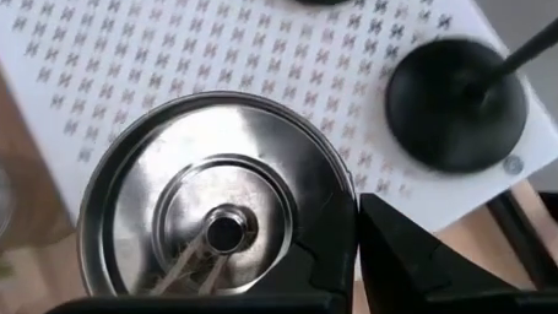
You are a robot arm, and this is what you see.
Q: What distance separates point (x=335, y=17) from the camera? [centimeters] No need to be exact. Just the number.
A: 20
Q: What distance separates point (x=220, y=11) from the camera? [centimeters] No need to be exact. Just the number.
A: 21
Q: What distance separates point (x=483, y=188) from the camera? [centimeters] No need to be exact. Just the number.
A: 18
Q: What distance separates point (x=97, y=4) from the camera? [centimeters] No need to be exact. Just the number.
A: 22
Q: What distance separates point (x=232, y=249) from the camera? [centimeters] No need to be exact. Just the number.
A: 11
